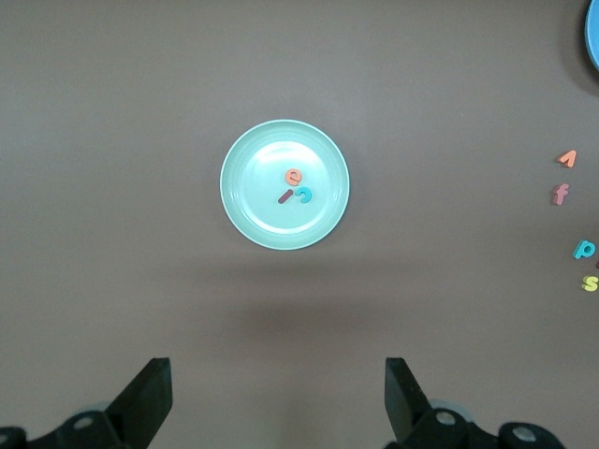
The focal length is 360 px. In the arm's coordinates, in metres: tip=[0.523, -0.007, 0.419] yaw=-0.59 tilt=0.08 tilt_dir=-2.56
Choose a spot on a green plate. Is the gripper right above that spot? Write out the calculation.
Green plate: at (284, 173)
Spot straight below the gripper: (304, 223)
Error right in the image ≈ -0.032 m
Error up in the image ≈ 0.080 m
Image right, in the arm's axes = (cos(yaw), sin(yaw)) = (cos(-0.59), sin(-0.59)) = (0.831, -0.556)
Image up, in the arm's axes = (-sin(yaw), cos(yaw)) = (0.556, 0.831)
Move = error right * image right + error up * image up = -0.032 * (0.831, -0.556) + 0.080 * (0.556, 0.831) = (0.018, 0.084) m
Target = tip + move = (0.523, -0.007) + (0.018, 0.084) = (0.541, 0.077) m
Distance to move = sqrt(0.018^2 + 0.084^2) = 0.086 m
Lined up (within 0.02 m)? 0.086 >= 0.02, so no
